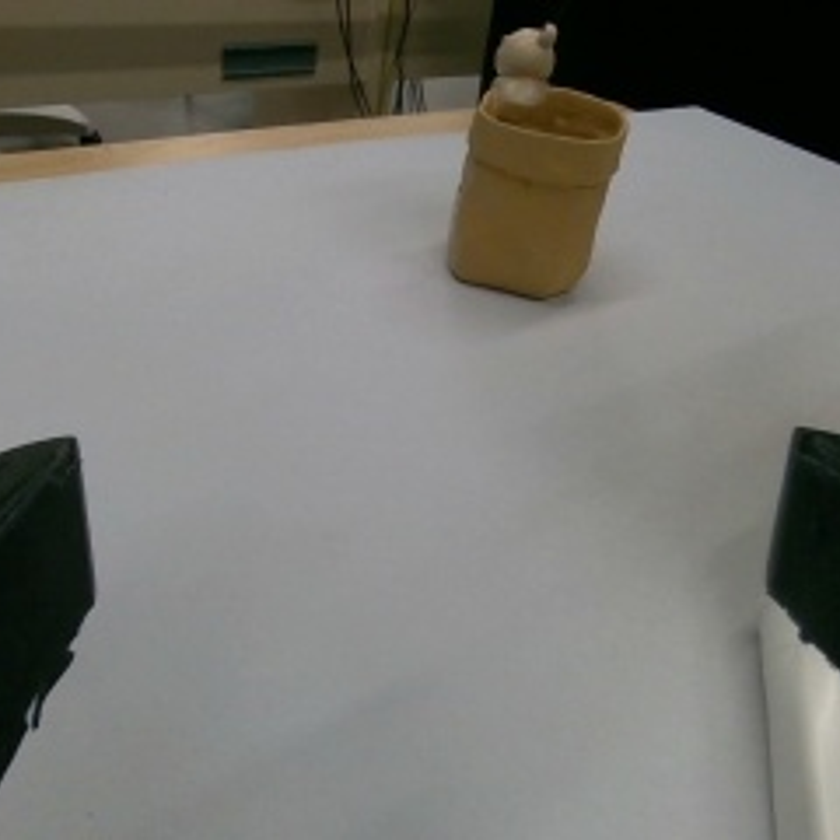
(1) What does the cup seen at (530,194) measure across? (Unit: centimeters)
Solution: 6.0
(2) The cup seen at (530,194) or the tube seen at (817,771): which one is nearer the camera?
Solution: tube
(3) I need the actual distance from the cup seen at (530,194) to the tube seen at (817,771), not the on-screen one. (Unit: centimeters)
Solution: 23.2
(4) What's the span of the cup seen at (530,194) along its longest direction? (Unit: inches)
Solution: 3.9
